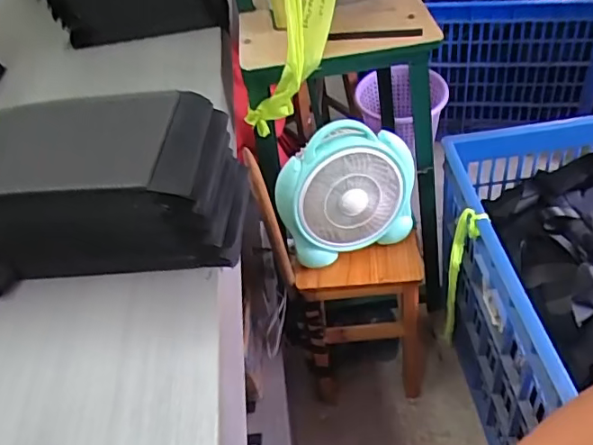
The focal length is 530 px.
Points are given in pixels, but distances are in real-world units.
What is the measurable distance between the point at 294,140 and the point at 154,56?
2.337 feet

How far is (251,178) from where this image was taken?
29.65 inches

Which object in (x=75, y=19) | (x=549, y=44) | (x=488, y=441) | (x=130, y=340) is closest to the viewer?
(x=130, y=340)

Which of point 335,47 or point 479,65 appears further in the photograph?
point 479,65

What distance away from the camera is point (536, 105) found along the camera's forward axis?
1.654 metres

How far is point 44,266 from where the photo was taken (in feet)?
1.943

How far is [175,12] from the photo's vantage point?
970 mm

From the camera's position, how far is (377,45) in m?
0.856

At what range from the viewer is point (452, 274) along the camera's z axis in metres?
1.013

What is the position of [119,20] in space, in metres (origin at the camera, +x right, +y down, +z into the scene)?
(-0.325, -0.371, 0.988)

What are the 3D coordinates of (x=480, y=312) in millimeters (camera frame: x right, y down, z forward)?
(358, 173, 1015)

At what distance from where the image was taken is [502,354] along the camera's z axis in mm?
940

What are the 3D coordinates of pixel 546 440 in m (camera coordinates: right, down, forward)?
(0.164, 0.142, 0.342)

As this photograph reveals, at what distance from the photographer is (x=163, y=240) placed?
1.822 ft

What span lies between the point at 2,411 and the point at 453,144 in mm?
849

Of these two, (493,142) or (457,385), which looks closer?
(493,142)

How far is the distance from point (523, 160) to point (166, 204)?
0.847 metres

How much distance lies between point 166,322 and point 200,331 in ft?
0.113

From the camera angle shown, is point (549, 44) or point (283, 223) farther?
point (549, 44)

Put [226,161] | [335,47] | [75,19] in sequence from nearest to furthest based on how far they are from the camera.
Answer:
[226,161]
[335,47]
[75,19]

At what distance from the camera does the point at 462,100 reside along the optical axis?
1.671 metres

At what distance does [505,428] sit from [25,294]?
881 millimetres

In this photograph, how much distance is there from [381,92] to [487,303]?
2.141 feet
